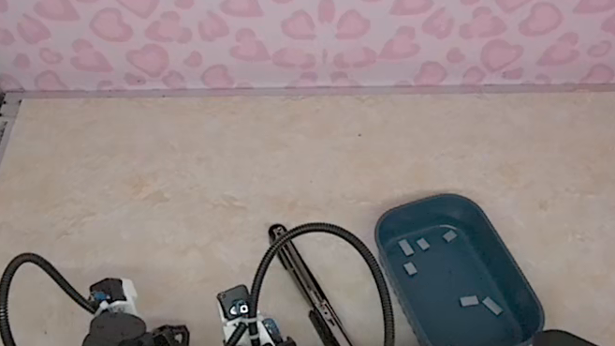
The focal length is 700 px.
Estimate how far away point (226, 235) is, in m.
1.048
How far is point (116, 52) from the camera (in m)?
1.209
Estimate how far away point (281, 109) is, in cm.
121.5
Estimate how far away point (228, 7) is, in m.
1.135
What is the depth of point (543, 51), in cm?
121.2
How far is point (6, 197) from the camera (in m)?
1.109
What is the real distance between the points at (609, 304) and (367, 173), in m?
0.398
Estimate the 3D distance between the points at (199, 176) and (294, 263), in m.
0.235
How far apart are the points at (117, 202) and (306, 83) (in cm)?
39.6
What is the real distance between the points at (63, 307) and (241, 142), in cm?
46.6
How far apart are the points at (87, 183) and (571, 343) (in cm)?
81.6
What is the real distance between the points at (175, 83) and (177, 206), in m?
0.269
